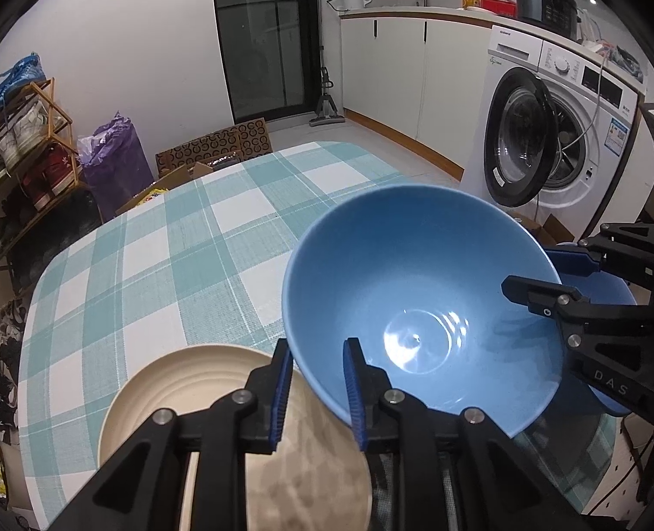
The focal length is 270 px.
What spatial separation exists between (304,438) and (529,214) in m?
1.10

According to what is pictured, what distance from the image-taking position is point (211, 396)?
0.561ft

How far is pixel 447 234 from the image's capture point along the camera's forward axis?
186 mm

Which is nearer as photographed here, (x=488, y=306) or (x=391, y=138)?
(x=488, y=306)

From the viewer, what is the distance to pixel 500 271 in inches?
6.53

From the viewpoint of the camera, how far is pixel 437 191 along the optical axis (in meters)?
0.17

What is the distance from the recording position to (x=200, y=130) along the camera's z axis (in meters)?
0.92

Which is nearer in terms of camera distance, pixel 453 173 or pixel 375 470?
pixel 375 470

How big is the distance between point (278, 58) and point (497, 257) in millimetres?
1889

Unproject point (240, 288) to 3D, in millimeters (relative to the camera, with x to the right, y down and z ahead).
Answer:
(-87, 23, 258)

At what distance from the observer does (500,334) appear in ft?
0.52

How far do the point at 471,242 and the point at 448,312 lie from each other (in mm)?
58

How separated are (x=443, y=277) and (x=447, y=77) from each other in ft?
4.17

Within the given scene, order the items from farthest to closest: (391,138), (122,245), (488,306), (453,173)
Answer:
(391,138) > (453,173) > (122,245) > (488,306)

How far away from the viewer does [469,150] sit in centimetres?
105.6

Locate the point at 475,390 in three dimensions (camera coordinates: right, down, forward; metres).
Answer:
(0.101, 0.082, 0.143)

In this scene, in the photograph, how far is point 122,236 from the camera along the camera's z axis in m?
0.33

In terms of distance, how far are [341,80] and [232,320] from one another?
2.02 meters

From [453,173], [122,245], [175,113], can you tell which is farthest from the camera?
[453,173]

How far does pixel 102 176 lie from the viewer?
0.55m

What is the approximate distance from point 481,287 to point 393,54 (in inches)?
61.77

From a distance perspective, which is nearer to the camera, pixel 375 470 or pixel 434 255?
pixel 375 470

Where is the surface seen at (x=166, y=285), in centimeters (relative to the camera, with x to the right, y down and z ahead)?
(-18.2, 2.1, 26.2)
